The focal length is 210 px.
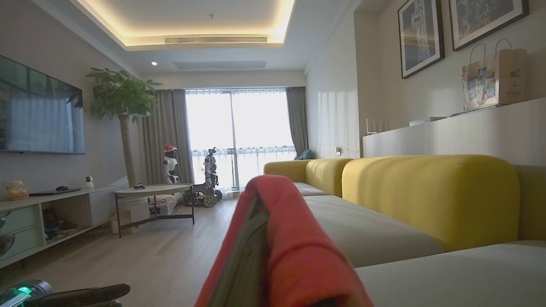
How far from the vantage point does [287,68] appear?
13.427 ft

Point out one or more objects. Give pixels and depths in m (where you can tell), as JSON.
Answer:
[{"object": "TV bench", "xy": [50, 201]}, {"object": "round coffee table", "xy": [153, 189], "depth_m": 2.249}]

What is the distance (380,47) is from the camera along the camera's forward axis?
2229 mm

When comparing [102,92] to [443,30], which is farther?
[102,92]

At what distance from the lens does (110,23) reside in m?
2.824

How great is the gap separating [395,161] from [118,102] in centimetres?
306.8

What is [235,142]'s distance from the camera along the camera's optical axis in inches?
162.57

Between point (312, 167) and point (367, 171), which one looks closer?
point (367, 171)

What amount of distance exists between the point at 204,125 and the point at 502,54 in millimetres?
3922

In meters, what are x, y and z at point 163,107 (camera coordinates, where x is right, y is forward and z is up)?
(-1.938, 3.791, 0.817)

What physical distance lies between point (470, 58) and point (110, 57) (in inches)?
155.54

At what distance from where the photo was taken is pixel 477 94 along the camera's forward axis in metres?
1.087

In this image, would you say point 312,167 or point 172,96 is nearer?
point 312,167

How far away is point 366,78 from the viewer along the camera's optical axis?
7.192ft

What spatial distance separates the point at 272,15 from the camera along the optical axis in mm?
2826

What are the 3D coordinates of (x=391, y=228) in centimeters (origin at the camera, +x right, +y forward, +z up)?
(53.6, 94.7, -33.9)

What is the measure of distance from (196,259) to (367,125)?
1937mm

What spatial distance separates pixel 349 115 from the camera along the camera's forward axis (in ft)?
7.714
